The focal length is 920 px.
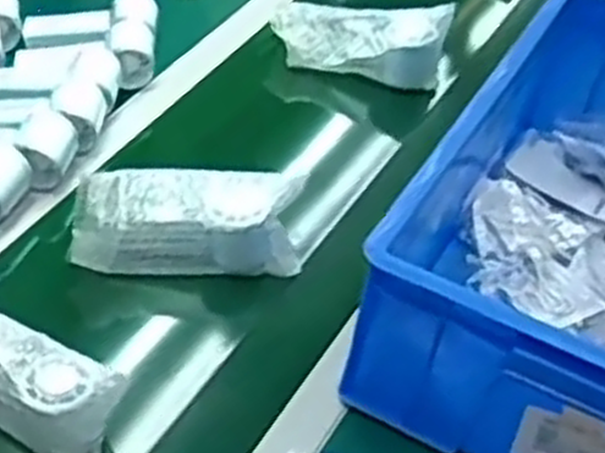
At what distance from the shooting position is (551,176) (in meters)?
0.943

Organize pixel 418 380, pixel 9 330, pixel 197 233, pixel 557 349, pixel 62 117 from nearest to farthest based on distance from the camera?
pixel 557 349 < pixel 9 330 < pixel 418 380 < pixel 197 233 < pixel 62 117

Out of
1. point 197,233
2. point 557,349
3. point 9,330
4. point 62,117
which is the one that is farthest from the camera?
point 62,117

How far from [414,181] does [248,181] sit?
16.6cm

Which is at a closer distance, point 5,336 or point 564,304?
point 5,336

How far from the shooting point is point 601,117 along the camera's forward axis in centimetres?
99.2

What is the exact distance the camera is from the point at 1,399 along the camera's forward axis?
641mm

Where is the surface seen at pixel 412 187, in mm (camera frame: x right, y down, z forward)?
(84, -29, 745)

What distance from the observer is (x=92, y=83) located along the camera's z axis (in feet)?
3.097

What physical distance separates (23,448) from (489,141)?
0.510 metres

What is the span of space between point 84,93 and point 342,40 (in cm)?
30.9

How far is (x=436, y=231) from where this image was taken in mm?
837

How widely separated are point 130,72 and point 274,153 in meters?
0.289

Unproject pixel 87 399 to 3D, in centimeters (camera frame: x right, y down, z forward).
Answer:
(-15.5, 12.5, 64.6)

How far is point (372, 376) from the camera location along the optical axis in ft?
2.406

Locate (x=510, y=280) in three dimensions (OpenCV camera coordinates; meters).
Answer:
(0.180, 0.049, 0.845)

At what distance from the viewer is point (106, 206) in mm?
791

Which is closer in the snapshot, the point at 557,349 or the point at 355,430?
the point at 557,349

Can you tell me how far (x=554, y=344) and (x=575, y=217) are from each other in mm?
334

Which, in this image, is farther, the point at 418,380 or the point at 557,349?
the point at 418,380

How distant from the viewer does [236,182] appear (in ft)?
2.735

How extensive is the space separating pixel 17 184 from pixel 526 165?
48.6 cm

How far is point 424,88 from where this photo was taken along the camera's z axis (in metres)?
1.099
